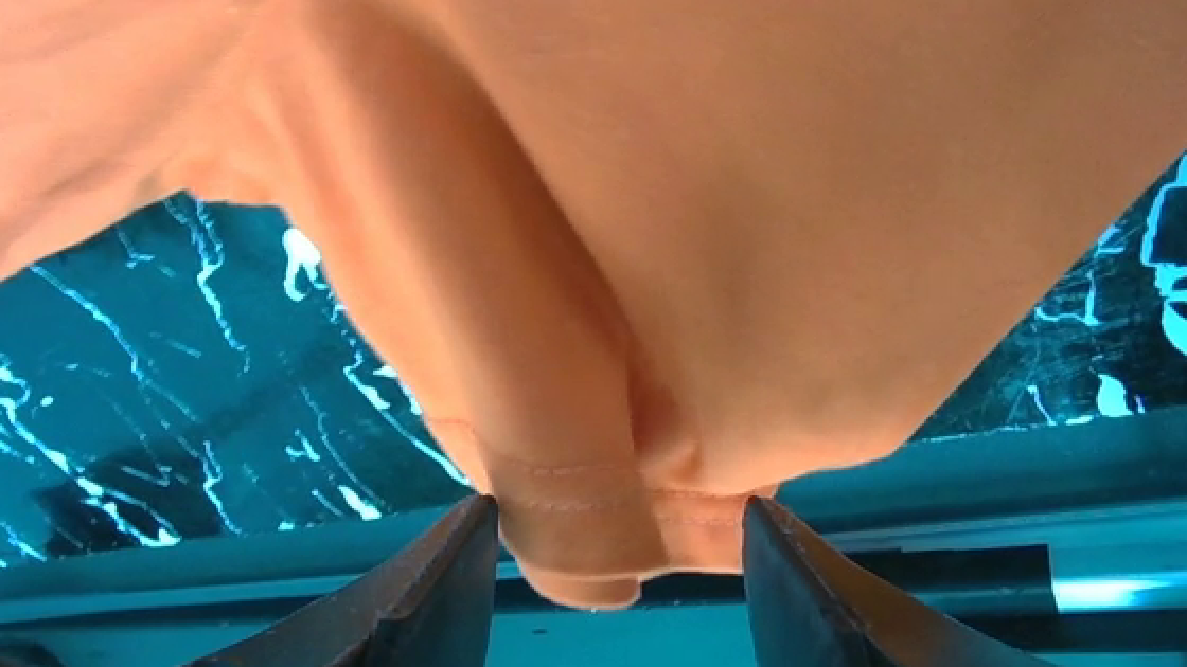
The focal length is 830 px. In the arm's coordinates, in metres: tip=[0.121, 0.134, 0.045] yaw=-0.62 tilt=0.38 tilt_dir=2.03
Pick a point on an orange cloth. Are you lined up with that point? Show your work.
Orange cloth: pixel (683, 189)
Where the gripper would land: (622, 508)
Error right in the picture: about 0.003 m
Error up in the picture: about 0.051 m
Picture right, in the arm's axes = (cos(yaw), sin(yaw)) = (cos(-0.62), sin(-0.62)) = (0.814, -0.581)
Picture up, in the arm's axes = (-sin(yaw), cos(yaw)) = (0.581, 0.814)
Move = error right * picture right + error up * picture up = 0.003 * (0.814, -0.581) + 0.051 * (0.581, 0.814) = (0.032, 0.040) m
Target = tip + move = (0.121, 0.134) + (0.032, 0.040) = (0.153, 0.174) m
Length of the move = sqrt(0.032^2 + 0.040^2) = 0.051 m
Lined up (within 0.02 m)? 0.051 >= 0.02, so no
